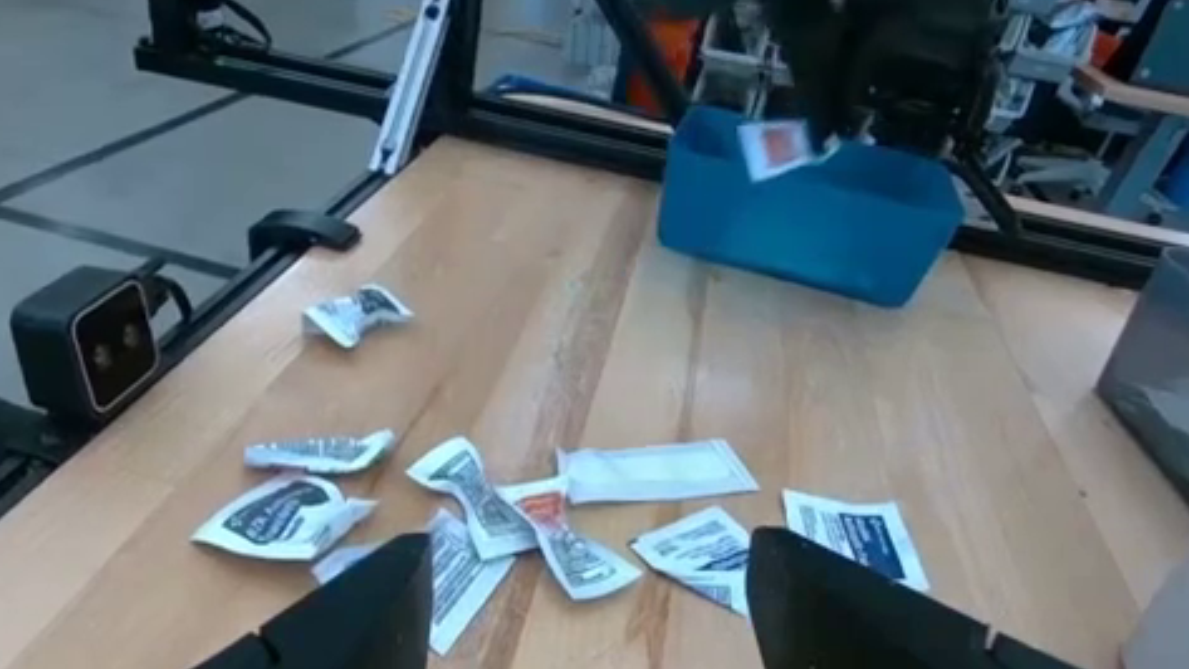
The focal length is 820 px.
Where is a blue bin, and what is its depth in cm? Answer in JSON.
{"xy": [843, 227], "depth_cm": 50.3}
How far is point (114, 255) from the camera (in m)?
2.05
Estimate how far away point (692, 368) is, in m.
0.43
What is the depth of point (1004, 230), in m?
0.60
